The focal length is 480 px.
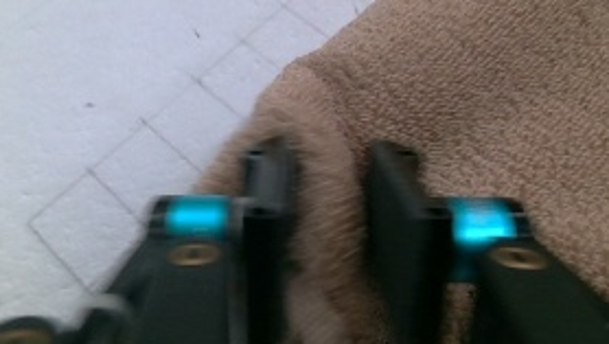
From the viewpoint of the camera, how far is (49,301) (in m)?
0.109

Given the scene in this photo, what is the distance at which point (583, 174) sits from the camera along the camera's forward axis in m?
0.115

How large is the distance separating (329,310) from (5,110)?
0.105m

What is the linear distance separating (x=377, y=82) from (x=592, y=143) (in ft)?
0.182

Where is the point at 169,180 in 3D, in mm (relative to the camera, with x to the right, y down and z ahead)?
(-36, 2, 124)

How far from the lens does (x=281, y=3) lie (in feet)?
0.501

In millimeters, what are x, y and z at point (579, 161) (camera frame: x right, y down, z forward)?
(66, -3, 117)

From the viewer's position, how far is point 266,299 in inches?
3.06

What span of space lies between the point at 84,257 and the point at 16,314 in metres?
0.019

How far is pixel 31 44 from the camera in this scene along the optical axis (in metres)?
0.138

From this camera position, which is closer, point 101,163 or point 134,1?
point 101,163

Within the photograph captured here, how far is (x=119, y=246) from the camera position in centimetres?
11.6

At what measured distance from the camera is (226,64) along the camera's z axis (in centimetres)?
14.1

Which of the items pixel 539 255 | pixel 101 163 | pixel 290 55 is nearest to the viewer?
pixel 539 255

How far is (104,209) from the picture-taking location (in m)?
0.119

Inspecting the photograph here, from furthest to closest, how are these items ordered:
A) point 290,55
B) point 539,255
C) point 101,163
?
point 290,55
point 101,163
point 539,255

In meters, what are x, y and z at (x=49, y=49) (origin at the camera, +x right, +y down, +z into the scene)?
(-0.077, -0.037, 0.138)

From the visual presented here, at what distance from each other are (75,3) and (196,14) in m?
0.039

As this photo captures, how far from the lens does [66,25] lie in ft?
0.467

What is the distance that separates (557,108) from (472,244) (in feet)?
0.220

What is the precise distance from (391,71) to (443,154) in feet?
0.078

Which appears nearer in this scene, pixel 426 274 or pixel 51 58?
pixel 426 274

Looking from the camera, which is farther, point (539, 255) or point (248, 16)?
point (248, 16)
